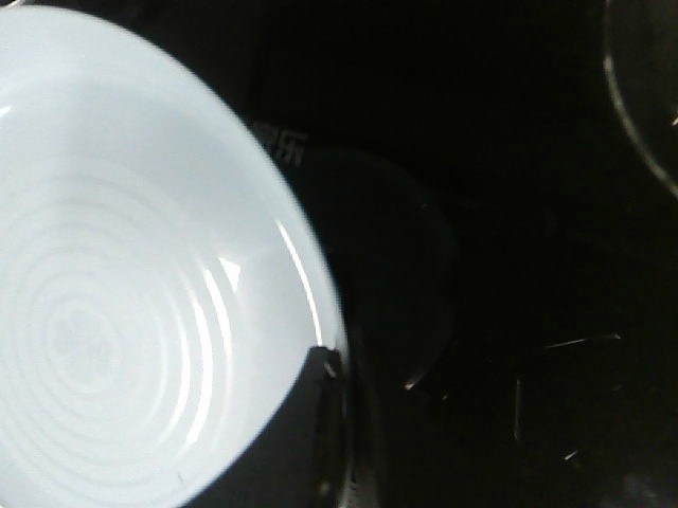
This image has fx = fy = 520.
The surface at (278, 118): how much farther than the surface at (627, 429) (cm)? Round it. Behind the surface at (627, 429), at a greater camera distance, sits the surface at (278, 118), by 4cm.
Please tell me the depth of the surface at (188, 79) as seen from the camera. Use cm. Round it. The camera is separated from the surface at (188, 79) by 13cm.
Which of these two is further from the camera: the surface at (335, 195), the surface at (177, 200)? Given the surface at (335, 195) and the surface at (177, 200), the farther one from the lens is the surface at (335, 195).
